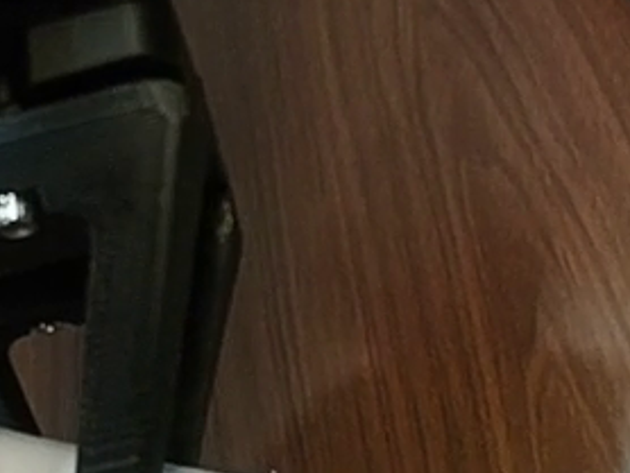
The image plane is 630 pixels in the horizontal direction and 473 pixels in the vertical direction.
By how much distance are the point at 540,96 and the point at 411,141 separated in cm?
5.7

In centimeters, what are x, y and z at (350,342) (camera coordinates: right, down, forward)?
(1.3, 4.1, 29.1)

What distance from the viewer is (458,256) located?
0.936 feet

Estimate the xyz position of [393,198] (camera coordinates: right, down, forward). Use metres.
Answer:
(0.032, -0.016, 0.310)

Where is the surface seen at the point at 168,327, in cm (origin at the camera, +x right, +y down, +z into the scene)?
(-1.8, 1.1, 9.3)

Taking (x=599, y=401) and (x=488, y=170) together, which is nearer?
(x=599, y=401)

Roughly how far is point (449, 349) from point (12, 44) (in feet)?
0.698

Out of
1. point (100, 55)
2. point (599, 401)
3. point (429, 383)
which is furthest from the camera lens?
point (429, 383)

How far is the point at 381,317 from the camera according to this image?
0.949 ft

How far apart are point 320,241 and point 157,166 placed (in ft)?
0.748

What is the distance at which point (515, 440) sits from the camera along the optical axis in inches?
9.71

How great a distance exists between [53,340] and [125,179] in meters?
0.298

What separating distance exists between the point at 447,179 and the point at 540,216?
0.043 metres

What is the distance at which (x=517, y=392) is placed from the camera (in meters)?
0.253

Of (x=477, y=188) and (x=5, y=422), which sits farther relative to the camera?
(x=477, y=188)

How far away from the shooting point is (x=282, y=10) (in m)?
0.389

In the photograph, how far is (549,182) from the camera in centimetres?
28.0

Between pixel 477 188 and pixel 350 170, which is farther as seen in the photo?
pixel 350 170

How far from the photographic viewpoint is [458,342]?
271mm

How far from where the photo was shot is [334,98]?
0.346 m

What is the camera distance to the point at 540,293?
0.867 feet

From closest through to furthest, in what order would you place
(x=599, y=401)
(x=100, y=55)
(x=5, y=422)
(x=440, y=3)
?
(x=100, y=55), (x=5, y=422), (x=599, y=401), (x=440, y=3)

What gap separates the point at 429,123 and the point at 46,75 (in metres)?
0.244
